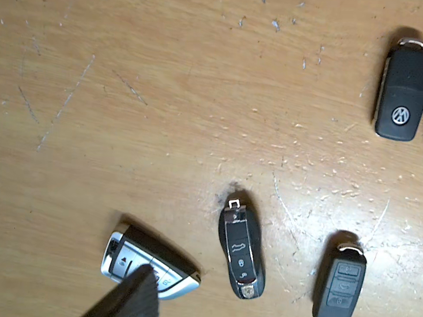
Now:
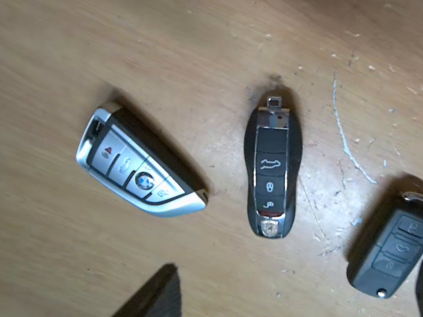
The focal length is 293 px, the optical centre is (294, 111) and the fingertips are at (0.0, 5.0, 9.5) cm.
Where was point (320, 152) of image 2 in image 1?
[275, 227]
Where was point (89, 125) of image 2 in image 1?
[108, 245]
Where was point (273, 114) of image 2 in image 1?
[235, 210]
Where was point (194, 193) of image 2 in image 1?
[189, 277]
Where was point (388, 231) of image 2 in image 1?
[332, 276]
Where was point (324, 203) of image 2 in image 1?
[286, 263]
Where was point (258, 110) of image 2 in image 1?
[224, 210]
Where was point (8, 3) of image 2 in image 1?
[42, 172]
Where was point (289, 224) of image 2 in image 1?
[262, 285]
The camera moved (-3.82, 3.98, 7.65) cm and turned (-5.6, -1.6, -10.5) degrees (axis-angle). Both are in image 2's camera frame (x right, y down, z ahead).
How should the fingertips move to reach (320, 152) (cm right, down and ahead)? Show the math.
In image 1: (275, 227)
Lens distortion: small
Without the rotation = (275, 227) rotated by (5.6, 1.6, 10.5) degrees = (266, 191)
Shift in x = 266 - 320 = -54 px
Pixels from centre = 266 - 294 = -28 px
Depth = (focal length * move right - pixels from centre * move ahead) / shift = (293 * (-3.82) - (-28) * 7.65) / (-54) = (-1119.26 - (-214.2)) / (-54) = -905.06 / (-54) = 16.8 cm
Right of the camera ~ 1.5 cm
Down from the camera ~ 2.2 cm
From the fingertips = (right, down, depth) - fingertips = (1.5, 2.2, 16.8) - (0.0, 5.0, 9.5) = (1.5, -2.8, 7.3) cm
If I closed now, would that point be between the fingertips? no
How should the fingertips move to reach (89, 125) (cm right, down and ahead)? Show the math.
In image 1: (108, 245)
Lens distortion: small, but non-square pixels can throw off triangulation
Depth ~ 16.0 cm
Right of the camera = (x - centre x) * depth / focal length = (89 - 294) * 16.0 / 293 = -11.2 cm
Down from the camera = (y - centre y) * depth / focal length = (125 - 111) * 16.0 / 293 = 0.8 cm
From the fingertips = (right, down, depth) - fingertips = (-11.2, 0.8, 16.0) - (0.0, 5.0, 9.5) = (-11.2, -4.2, 6.5) cm
If I closed now, would that point be between the fingertips? no
